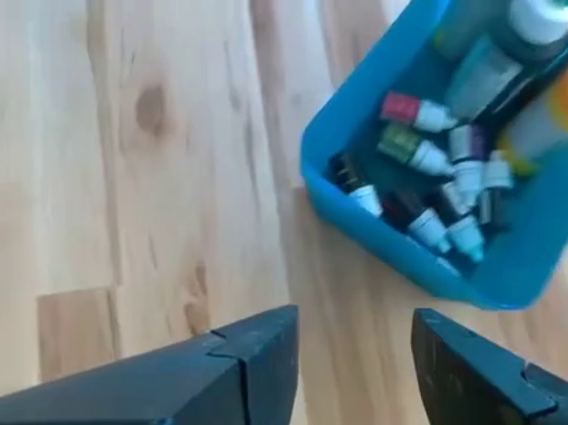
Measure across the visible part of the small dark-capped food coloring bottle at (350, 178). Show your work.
Physical size ≈ 4.1 cm
Edges: (331, 159), (382, 210)
Apparent size = sqrt((382 - 331)^2 + (210 - 159)^2) = 72 px
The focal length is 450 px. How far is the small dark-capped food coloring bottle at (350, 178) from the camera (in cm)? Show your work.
Depth = focal length * physical size / apparent size = 450 * 4.1 / 72 = 25.6 cm
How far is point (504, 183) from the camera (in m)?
0.257
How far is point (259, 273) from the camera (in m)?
0.251
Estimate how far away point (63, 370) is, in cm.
22.9
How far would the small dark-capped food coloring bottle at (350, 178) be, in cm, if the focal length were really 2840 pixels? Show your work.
Depth = focal length * physical size / apparent size = 2840 * 4.1 / 72 = 161.7 cm
